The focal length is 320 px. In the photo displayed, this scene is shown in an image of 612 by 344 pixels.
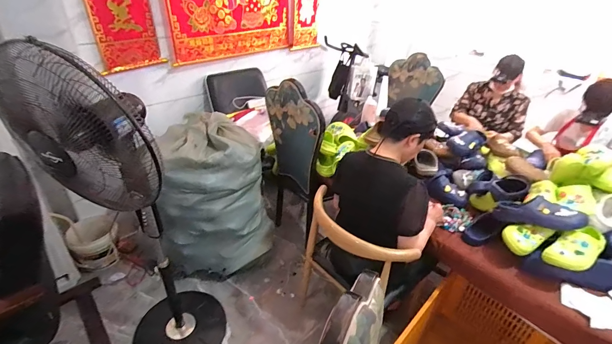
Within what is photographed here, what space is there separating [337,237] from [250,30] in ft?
6.19

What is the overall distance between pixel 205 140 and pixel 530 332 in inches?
76.30

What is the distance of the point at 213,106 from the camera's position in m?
2.53

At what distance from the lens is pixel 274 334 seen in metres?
1.63

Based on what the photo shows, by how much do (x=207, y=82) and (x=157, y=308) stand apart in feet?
5.14

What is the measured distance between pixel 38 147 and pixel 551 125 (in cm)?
283.1

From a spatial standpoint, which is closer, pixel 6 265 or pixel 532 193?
pixel 6 265

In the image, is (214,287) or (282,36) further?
(282,36)

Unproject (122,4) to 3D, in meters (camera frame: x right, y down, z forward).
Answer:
(-1.029, -0.941, 1.771)

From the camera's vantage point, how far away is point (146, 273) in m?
1.86

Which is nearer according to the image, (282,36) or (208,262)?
(208,262)

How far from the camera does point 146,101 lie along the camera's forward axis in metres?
2.10

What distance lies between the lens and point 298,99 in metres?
1.60

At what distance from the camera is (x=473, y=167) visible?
5.923 feet

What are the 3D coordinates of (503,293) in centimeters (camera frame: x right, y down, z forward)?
(80.7, 49.8, 129.0)

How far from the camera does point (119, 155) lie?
996 mm

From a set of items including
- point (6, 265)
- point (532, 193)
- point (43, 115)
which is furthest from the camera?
point (532, 193)

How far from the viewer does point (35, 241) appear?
1203mm

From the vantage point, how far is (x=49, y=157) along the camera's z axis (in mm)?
809

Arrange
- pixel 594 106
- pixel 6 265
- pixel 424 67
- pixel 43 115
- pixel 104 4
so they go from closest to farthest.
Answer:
pixel 43 115 < pixel 6 265 < pixel 104 4 < pixel 594 106 < pixel 424 67

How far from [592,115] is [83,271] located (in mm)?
3344

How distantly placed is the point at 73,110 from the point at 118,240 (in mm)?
1489

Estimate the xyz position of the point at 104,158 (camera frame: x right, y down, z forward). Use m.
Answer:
(-0.612, -0.041, 0.959)
